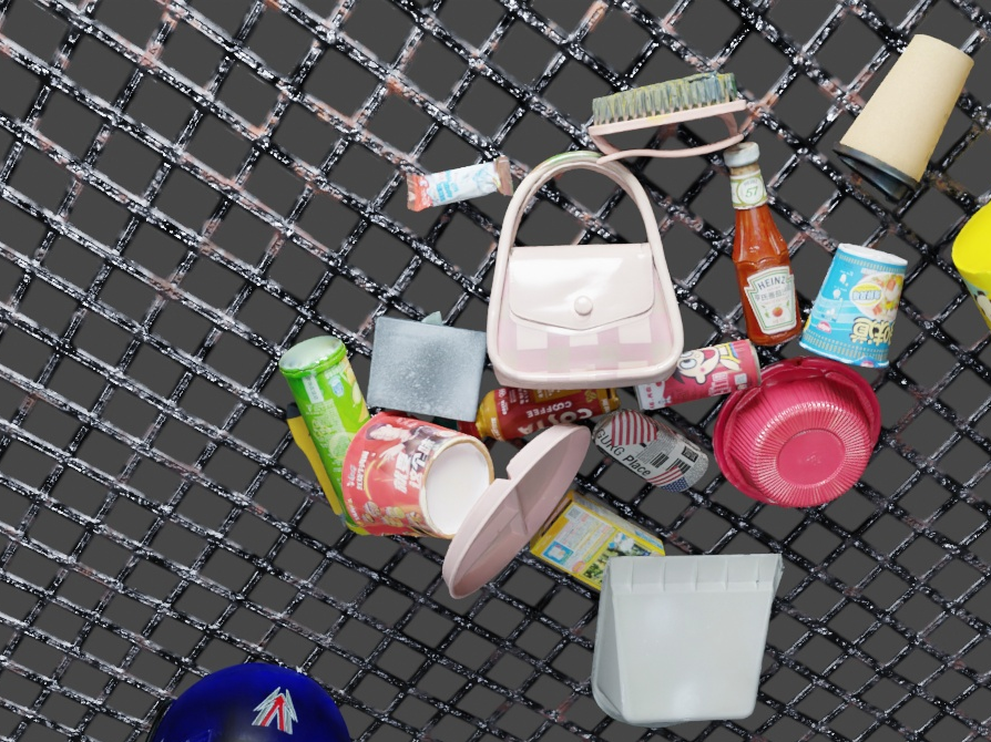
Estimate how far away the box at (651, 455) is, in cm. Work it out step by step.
Edge pixels: (604, 416), (697, 481)
True size across the view ≈ 12.7 cm
Size in the image = √((697 − 604)² + (481 − 416)²) = 113 px
Focal length ≈ 1020 px
Distance = focal length × true size / size in the image = 1020 × 12.7 / 113 = 114.6 cm
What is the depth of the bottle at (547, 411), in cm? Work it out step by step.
Edge pixels: (477, 407), (619, 407)
True size across the view ≈ 15.4 cm
Size in the image = 619 − 477 = 142 px
Distance = focal length × true size / size in the image = 1020 × 15.4 / 142 = 110.6 cm
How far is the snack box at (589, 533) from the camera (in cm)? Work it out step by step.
Edge pixels: (566, 496), (663, 556)
True size across the view ≈ 13.5 cm
Size in the image = √((663 − 566)² + (556 − 496)²) = 114 px
Distance = focal length × true size / size in the image = 1020 × 13.5 / 114 = 120.8 cm
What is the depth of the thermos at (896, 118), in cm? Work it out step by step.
Edge pixels: (960, 50), (868, 181)
True size across the view ≈ 15.3 cm
Size in the image = √((960 − 868)² + (181 − 50)²) = 160 px
Distance = focal length × true size / size in the image = 1020 × 15.3 / 160 = 97.5 cm
